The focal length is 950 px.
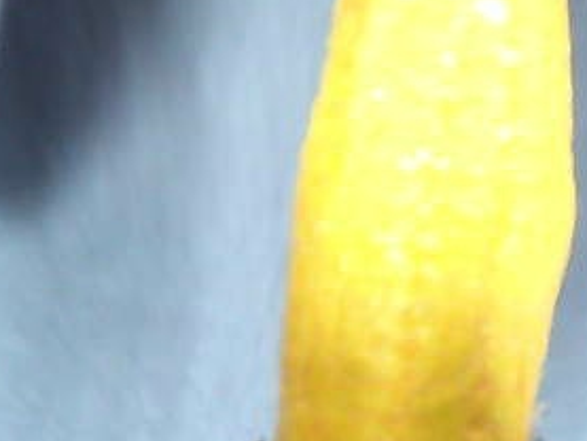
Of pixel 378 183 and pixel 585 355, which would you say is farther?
pixel 585 355

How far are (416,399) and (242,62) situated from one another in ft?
0.586

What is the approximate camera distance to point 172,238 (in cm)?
26.5

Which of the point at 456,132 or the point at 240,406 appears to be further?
the point at 240,406

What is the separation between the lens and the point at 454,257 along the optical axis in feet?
0.357

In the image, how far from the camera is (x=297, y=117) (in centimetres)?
26.9

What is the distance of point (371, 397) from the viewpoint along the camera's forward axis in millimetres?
109

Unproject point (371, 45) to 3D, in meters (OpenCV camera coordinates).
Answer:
(0.009, -0.020, 0.113)

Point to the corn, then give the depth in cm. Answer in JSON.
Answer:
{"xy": [427, 291], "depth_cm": 10.8}

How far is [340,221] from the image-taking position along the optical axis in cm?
11.2

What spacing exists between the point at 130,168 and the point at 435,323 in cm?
17.3

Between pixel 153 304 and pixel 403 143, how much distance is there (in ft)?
0.536

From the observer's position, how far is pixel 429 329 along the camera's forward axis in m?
0.108

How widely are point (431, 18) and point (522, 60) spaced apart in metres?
0.012

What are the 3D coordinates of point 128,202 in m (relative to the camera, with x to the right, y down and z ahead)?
(-0.044, -0.005, 0.267)

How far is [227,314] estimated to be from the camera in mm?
261

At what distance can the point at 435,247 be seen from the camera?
0.356 ft
